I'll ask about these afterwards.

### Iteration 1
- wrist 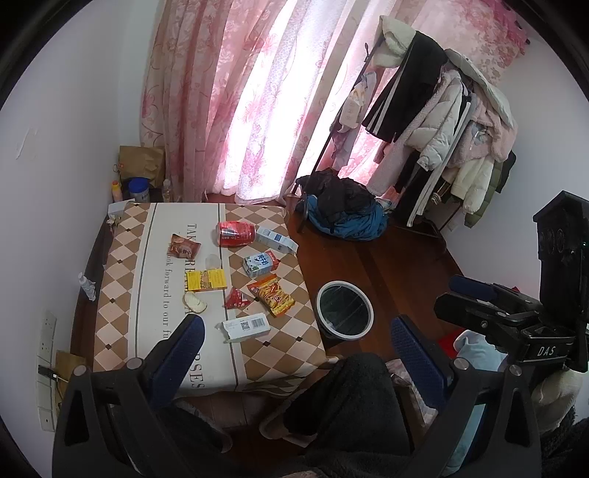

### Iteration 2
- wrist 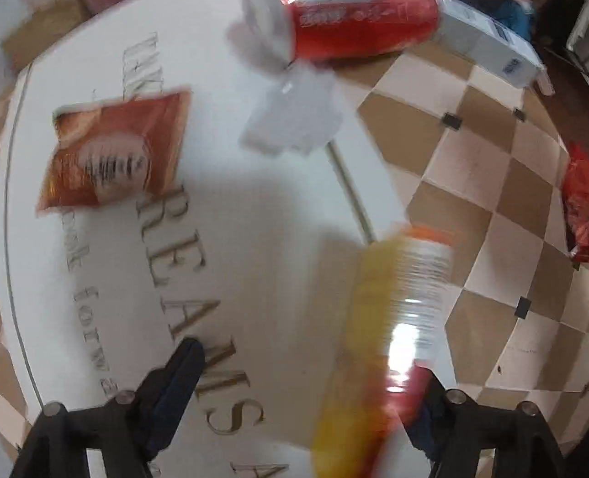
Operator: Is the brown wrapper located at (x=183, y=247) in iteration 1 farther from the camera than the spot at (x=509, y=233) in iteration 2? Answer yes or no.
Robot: yes

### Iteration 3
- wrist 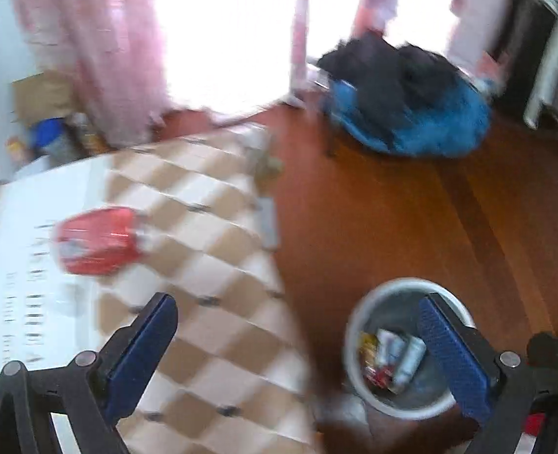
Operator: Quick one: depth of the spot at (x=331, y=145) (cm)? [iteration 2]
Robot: 12.7 cm
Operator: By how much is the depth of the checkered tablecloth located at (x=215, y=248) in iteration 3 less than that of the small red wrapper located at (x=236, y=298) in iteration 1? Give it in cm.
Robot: 16.8 cm
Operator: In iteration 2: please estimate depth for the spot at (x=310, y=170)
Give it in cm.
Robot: 12.3 cm
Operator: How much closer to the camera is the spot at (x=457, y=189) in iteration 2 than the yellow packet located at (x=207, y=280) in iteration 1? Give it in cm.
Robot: 40.3 cm
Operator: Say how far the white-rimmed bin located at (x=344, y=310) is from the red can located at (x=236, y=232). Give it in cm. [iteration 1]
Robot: 61.3 cm
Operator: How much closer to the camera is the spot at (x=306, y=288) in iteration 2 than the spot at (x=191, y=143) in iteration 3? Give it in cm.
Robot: 31.3 cm
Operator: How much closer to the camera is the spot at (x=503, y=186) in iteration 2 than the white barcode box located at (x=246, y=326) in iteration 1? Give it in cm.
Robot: 33.5 cm
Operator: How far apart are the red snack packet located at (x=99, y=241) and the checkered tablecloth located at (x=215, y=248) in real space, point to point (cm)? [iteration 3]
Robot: 13.3 cm
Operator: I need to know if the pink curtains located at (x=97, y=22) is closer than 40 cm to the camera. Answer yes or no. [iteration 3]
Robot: no
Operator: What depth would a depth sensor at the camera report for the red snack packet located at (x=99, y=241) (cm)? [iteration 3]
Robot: 28.3 cm
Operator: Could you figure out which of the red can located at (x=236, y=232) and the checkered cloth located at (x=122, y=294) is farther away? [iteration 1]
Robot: the red can
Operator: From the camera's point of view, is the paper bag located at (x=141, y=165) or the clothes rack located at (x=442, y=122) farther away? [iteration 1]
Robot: the paper bag
